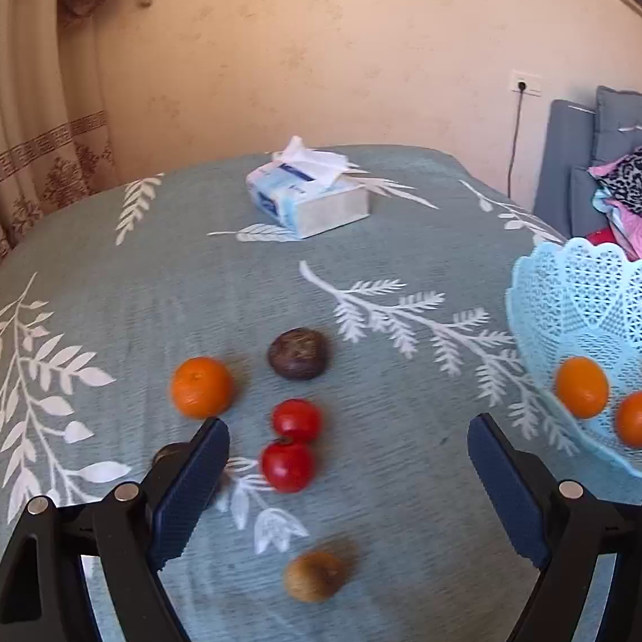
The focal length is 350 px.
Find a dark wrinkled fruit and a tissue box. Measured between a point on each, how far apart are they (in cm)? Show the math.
Dark wrinkled fruit: at (298, 353), depth: about 22.1 cm
Tissue box: at (307, 200), depth: about 33.2 cm
Gap across the image: about 14.2 cm
Depth gap = 33.2 - 22.1 = 11.1 cm
Total distance = sqrt(gap across the image^2 + depth gap^2) = sqrt(14.2^2 + 11.1^2) = 18.0 cm
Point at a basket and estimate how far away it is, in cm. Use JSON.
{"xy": [613, 302], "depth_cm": 25.1}
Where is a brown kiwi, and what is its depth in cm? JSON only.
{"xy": [314, 575], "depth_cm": 12.4}
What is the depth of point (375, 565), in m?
0.14
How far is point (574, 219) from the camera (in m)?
1.24
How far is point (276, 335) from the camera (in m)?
0.26
